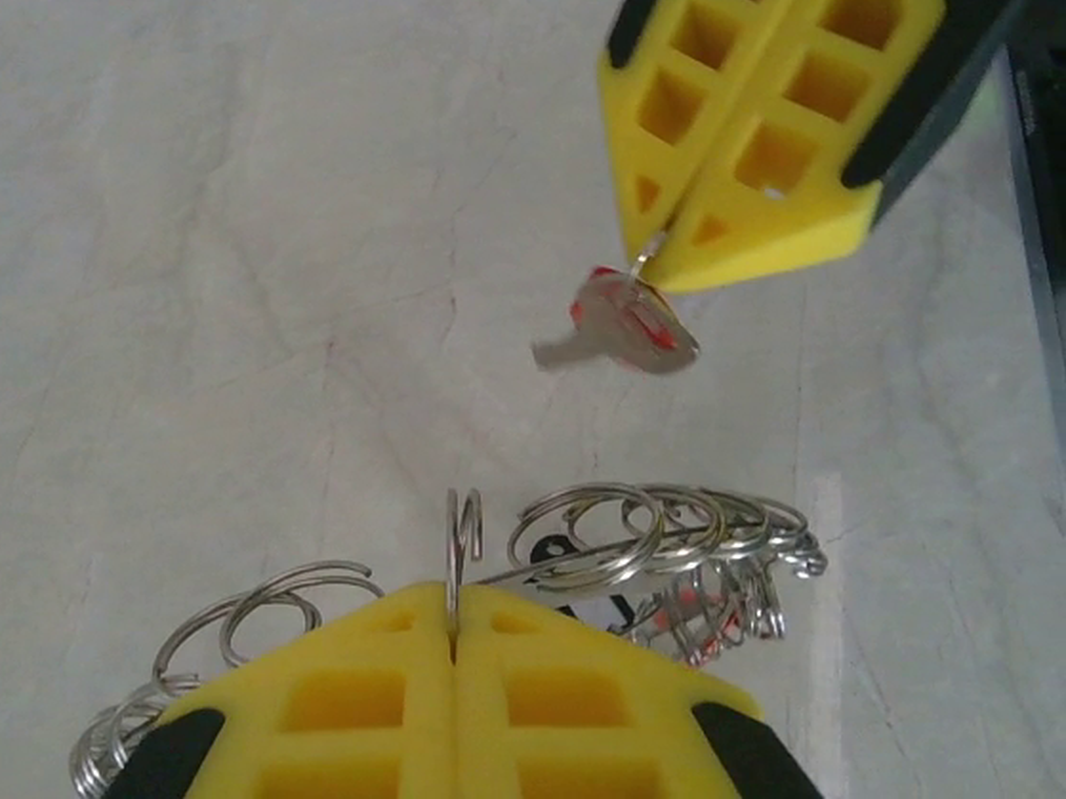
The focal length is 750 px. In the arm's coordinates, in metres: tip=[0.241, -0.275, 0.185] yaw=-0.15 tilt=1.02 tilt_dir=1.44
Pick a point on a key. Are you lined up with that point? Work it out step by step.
Key: pixel (628, 319)
Going straight down, the gripper lands at: (471, 739)
Offset right in the picture ≈ 0.032 m
Offset up in the picture ≈ 0.060 m
Picture right, in the arm's axes = (cos(yaw), sin(yaw)) = (cos(-0.15), sin(-0.15)) = (0.989, -0.149)
Picture up, in the arm's axes = (-sin(yaw), cos(yaw)) = (0.149, 0.989)
Move = offset right · picture right + offset up · picture up = 0.032 · (0.989, -0.149) + 0.060 · (0.149, 0.989) = (0.041, 0.055) m
New position = tip + move = (0.241, -0.275) + (0.041, 0.055) = (0.282, -0.220) m
Length of the move = √(0.041² + 0.055²) = 0.069 m
Lined up (within 0.02 m)? 0.069 ≥ 0.02, so no
